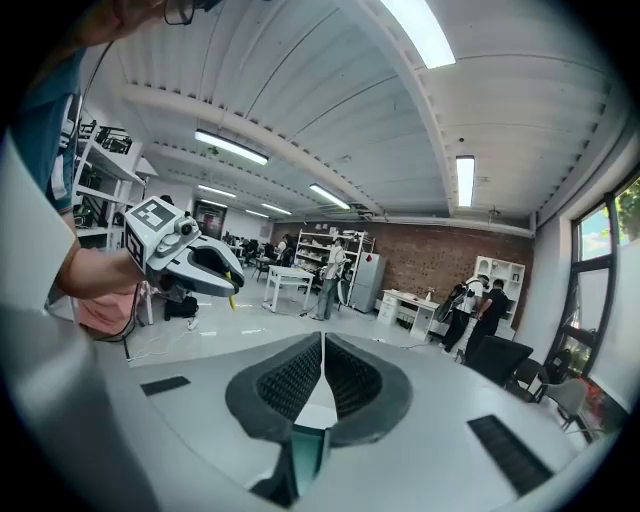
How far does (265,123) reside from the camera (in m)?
1.91

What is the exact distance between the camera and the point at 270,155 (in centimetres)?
286.6

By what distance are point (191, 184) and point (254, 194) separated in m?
2.98

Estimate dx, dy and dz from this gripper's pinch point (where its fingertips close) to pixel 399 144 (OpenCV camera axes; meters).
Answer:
(1.190, -1.777, 1.721)

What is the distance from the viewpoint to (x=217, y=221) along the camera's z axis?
592.9 cm

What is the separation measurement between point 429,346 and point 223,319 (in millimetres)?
4102

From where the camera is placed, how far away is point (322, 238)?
5960 millimetres

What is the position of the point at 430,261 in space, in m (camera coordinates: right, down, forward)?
(2.923, 0.092, 3.548)

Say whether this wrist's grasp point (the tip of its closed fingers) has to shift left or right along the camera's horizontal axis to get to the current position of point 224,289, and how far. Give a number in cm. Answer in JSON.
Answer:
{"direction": "left", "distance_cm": 11.9}

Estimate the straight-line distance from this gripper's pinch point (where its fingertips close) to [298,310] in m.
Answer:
3.62

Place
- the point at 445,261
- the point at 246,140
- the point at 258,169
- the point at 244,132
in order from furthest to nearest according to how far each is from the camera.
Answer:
the point at 258,169 → the point at 445,261 → the point at 246,140 → the point at 244,132

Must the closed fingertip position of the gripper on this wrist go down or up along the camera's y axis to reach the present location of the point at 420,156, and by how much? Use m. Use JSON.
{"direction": "up", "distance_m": 1.686}

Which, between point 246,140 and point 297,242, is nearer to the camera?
point 246,140

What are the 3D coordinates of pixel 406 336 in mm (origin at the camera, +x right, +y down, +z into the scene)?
(1944, 1794, 2971)

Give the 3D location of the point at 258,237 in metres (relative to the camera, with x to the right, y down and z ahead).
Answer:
(-3.014, -0.987, 6.914)

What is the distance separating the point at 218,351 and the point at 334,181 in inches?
151.12

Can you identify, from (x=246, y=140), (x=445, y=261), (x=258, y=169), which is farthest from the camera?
(x=258, y=169)

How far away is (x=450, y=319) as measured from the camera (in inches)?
111.85

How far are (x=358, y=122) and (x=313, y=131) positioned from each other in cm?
75.0

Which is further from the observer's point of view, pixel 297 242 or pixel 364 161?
pixel 297 242

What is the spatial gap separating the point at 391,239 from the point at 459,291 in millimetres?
2447

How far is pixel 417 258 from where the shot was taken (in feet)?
12.51

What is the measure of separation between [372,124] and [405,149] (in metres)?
0.68

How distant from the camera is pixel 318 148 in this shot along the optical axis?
2434 millimetres

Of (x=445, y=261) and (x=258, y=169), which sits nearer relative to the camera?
(x=445, y=261)

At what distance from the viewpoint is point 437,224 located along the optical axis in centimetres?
333.5

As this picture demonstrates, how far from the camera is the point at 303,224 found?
671.8cm
